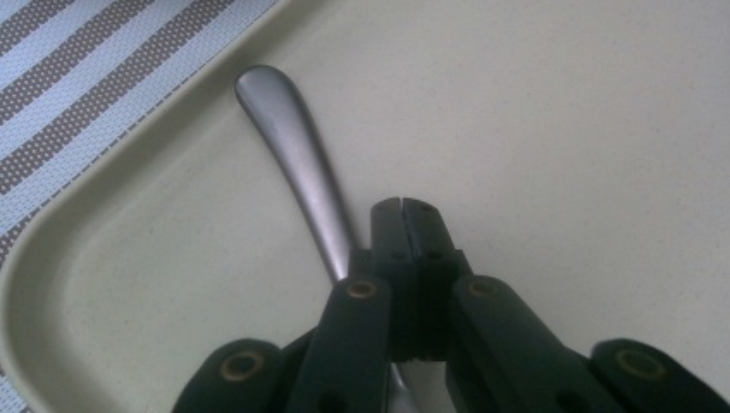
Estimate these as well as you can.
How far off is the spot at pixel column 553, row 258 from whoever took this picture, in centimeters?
Somewhere near 11.5 cm.

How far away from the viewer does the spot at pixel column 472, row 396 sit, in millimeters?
About 64 mm.

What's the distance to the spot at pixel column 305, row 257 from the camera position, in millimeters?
Close to 113 mm.

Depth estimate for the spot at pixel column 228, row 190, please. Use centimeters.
11.7 cm or so.

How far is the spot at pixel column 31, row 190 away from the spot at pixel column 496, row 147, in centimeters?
Best guess: 15.2 cm.

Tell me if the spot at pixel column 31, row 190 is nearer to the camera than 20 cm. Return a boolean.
true

